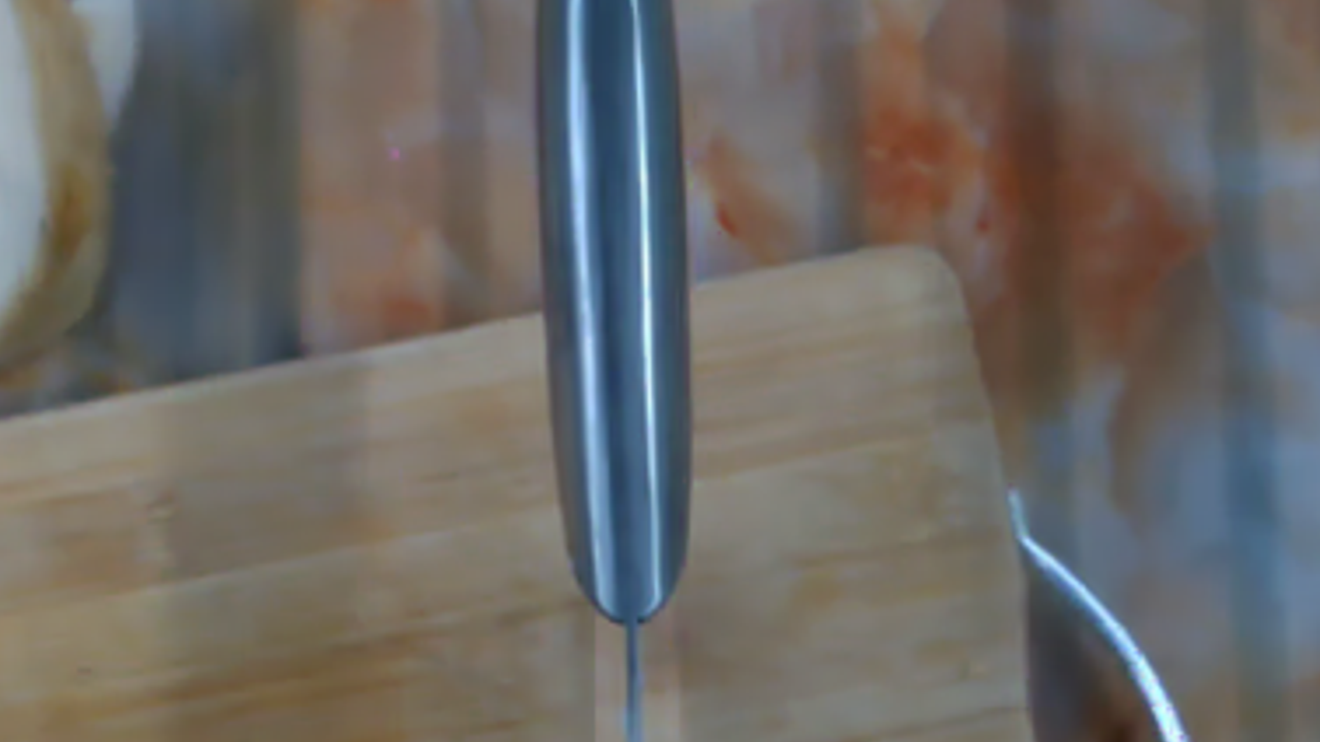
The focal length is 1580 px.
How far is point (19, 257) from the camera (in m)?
0.31
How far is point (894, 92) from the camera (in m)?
0.33
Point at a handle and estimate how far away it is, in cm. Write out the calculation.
Pixel: (617, 292)
Opposite edges: (545, 235), (685, 229)
Apparent size = sqrt((685 - 545)**2 + (235 - 229)**2) = 140 px
True size ~ 1.5 cm
Distance = focal length * true size / apparent size = 1580 * 1.5 / 140 = 16.9 cm
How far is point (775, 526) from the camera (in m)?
0.31
